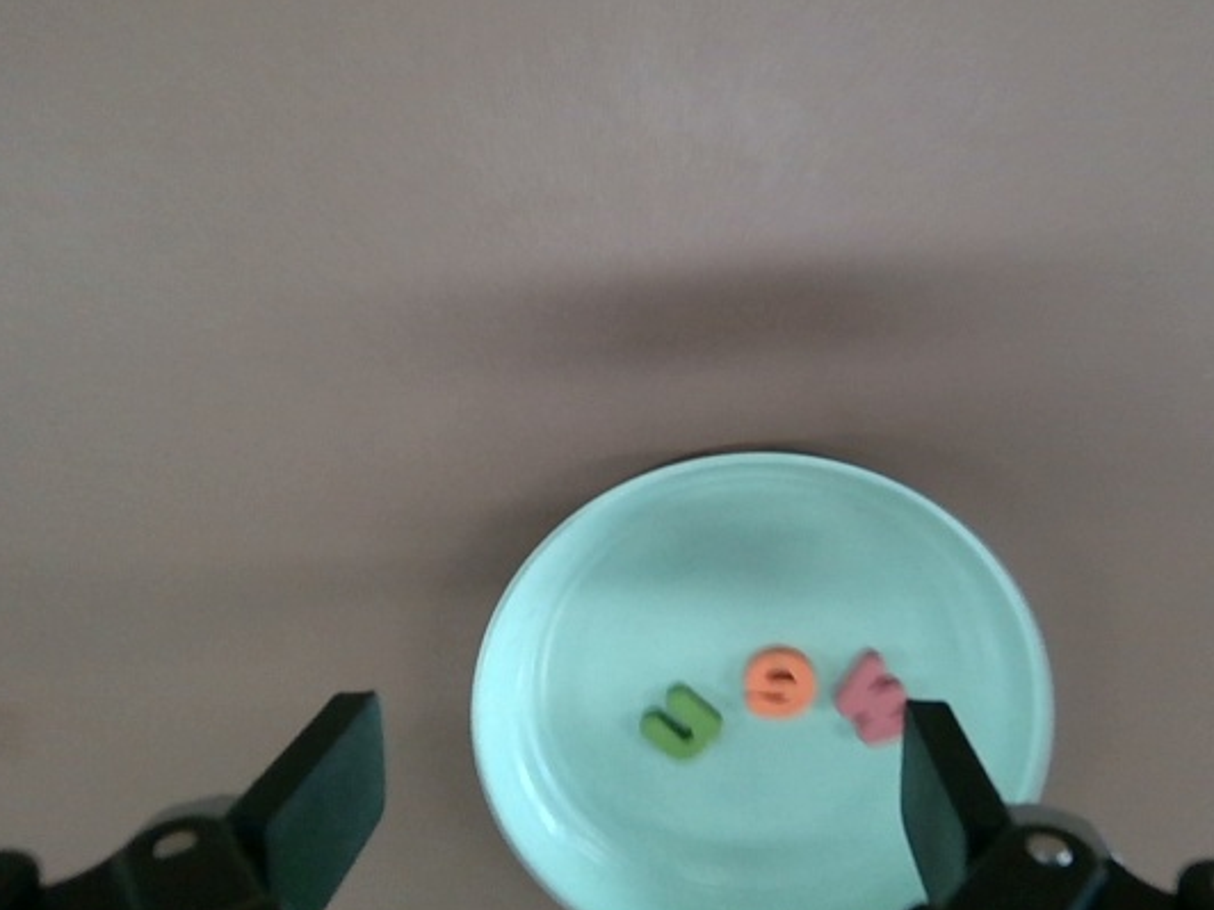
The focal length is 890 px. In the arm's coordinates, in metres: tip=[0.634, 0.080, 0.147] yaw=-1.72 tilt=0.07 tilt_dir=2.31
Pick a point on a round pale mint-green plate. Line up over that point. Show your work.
Round pale mint-green plate: pixel (710, 562)
Going straight down, the gripper lands at: (691, 497)
Offset right in the picture ≈ 0.007 m
Offset up in the picture ≈ -0.024 m
Picture right, in the arm's axes = (cos(yaw), sin(yaw)) = (cos(-1.72), sin(-1.72)) = (-0.149, -0.989)
Picture up, in the arm's axes = (-sin(yaw), cos(yaw)) = (0.989, -0.149)
Move = offset right · picture right + offset up · picture up = 0.007 · (-0.149, -0.989) + (-0.024) · (0.989, -0.149) = (-0.025, -0.003) m
Target = tip + move = (0.634, 0.080) + (-0.025, -0.003) = (0.609, 0.077) m
Length of the move = √((-0.025)² + (-0.003)²) = 0.025 m
Already lined up (within 0.02 m)? 0.025 ≥ 0.02, so no
